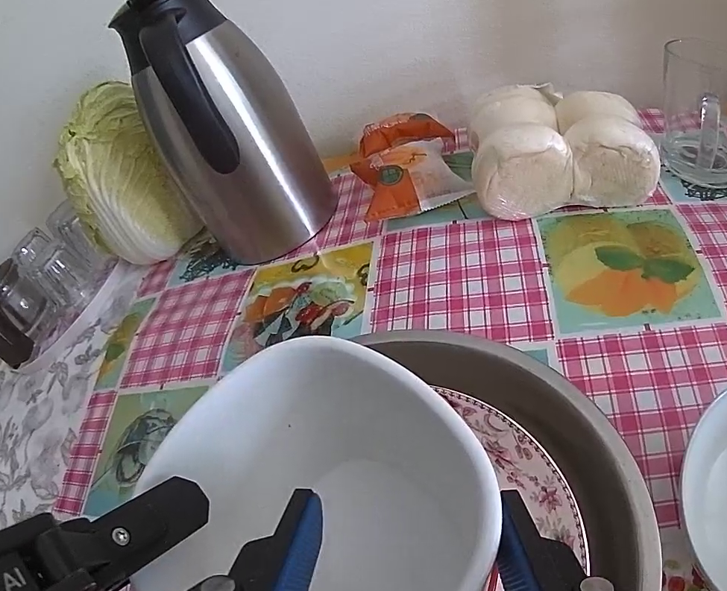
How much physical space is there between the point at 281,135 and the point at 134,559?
34.4 cm

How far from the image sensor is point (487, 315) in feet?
0.959

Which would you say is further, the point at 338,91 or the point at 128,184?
the point at 338,91

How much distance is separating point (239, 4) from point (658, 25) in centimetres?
45.5

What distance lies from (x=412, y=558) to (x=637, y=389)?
0.175 meters

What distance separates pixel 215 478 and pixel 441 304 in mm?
204

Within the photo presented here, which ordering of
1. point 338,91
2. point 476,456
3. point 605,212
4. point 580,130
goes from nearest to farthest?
point 476,456
point 580,130
point 605,212
point 338,91

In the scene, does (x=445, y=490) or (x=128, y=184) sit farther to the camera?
(x=128, y=184)

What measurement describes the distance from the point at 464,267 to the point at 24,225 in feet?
2.534

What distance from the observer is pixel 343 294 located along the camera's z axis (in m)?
0.352

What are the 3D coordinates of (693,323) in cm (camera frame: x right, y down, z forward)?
(20.6, 0.9, 23.4)

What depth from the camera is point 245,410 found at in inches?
5.91

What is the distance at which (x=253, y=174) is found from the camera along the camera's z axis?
0.371 m

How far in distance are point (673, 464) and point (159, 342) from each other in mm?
413

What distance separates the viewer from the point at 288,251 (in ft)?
1.378

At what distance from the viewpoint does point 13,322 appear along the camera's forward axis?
48.8 cm

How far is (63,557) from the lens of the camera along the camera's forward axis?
6.7cm

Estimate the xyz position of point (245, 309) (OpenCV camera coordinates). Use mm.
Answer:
(-100, 10, 382)

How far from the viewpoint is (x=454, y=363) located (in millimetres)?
215

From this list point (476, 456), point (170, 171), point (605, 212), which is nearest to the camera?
point (476, 456)

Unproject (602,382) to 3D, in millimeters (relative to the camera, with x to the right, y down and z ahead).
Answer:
(136, 46, 232)

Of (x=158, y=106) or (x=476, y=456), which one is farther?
(x=158, y=106)

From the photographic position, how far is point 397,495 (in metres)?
0.135
